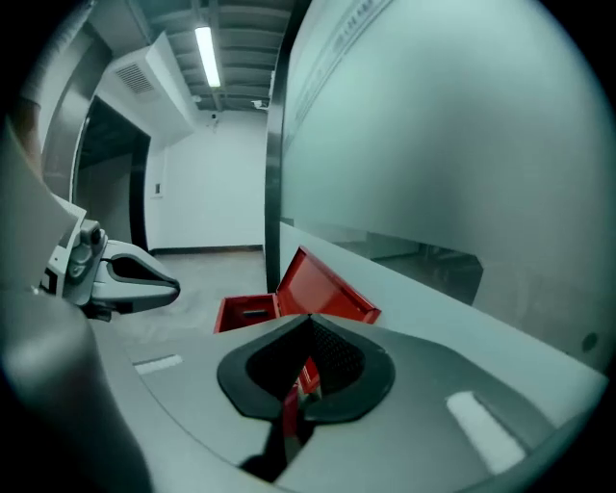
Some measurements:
* **the surface at [178, 216] camera depth (cm):** 258
* **the box z distance from camera (cm):** 45
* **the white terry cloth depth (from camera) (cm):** Not in this picture
* **the surface at [250, 125]-the surface at [405, 331] closer to camera:** surface at [405, 331]
